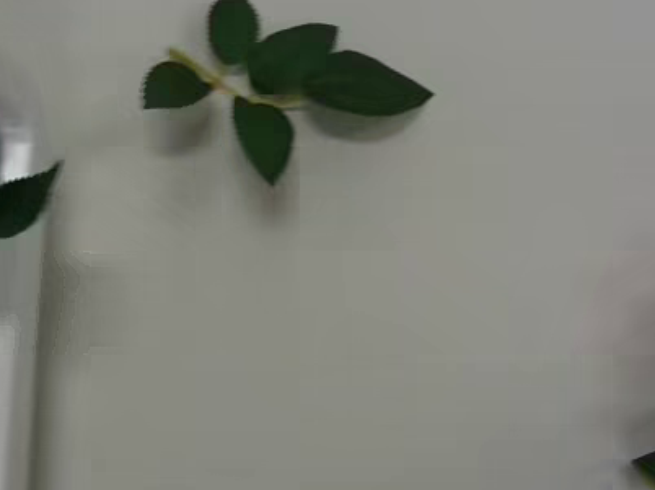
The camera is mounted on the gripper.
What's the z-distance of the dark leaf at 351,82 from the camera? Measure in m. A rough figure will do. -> 0.34
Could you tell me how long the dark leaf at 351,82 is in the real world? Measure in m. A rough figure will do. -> 0.06
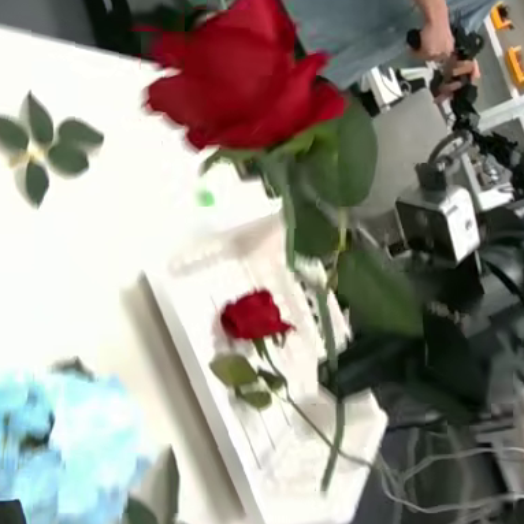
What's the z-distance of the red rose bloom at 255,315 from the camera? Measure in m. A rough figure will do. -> 0.68
